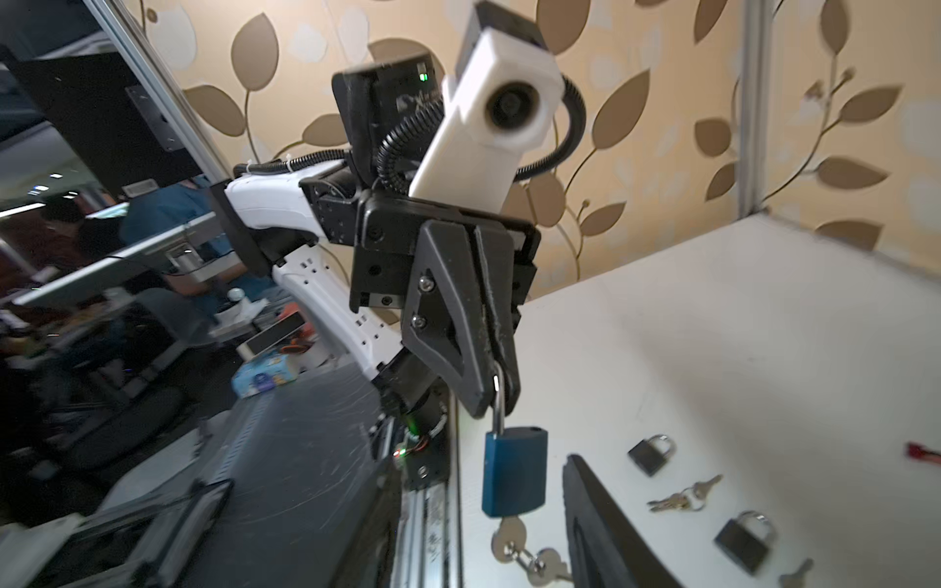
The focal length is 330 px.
The lock at pixel (746, 550), left of the hand or right of it?
=> right
L/R offset to the key at pixel (547, 568) from the tips in centimetres?
=> 1.2 centimetres to the right
Robot, how far forward along the tool axis is the lock at pixel (746, 550) from your fingertips in centimetres?
=> 10.0 centimetres
How far away from the viewer does the key at pixel (547, 568) sit in centimetres?
=> 5.9 centimetres
